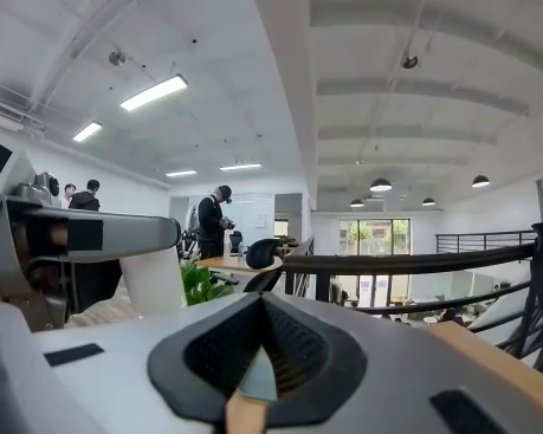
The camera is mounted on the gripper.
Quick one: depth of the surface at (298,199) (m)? 5.85 m
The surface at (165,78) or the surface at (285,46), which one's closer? the surface at (285,46)
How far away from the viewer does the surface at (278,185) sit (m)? 5.76 m
